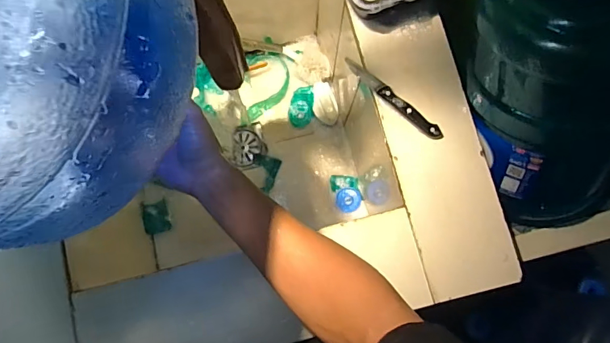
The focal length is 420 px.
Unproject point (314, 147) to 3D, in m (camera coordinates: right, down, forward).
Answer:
(0.022, -0.057, 0.996)

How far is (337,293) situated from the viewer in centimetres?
39.4

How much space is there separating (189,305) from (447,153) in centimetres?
43.6

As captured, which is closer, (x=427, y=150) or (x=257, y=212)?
(x=257, y=212)

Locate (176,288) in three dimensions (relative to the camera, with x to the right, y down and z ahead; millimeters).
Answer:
(-183, 167, 603)

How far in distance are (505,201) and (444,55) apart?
292 millimetres

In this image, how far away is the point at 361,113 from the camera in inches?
38.27

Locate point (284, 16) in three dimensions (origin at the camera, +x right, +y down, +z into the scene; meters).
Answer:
(-0.048, -0.369, 1.010)

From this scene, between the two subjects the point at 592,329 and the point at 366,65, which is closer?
the point at 366,65

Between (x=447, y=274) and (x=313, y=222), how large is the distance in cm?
43.8

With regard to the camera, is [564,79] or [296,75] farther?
[296,75]

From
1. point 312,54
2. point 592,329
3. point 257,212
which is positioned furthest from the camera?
point 312,54

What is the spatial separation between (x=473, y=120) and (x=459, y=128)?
2.8 cm

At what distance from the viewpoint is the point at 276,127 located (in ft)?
3.378

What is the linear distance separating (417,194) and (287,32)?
0.590m

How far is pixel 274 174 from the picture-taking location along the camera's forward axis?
3.283ft

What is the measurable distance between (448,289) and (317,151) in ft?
1.582

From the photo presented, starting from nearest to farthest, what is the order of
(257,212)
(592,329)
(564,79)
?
(257,212) < (564,79) < (592,329)

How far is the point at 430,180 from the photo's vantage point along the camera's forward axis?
0.628 meters

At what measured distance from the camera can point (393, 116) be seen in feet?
2.083

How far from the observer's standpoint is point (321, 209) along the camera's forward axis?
0.996 metres

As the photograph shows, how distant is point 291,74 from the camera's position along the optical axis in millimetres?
1015

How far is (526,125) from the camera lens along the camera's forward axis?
0.574 meters
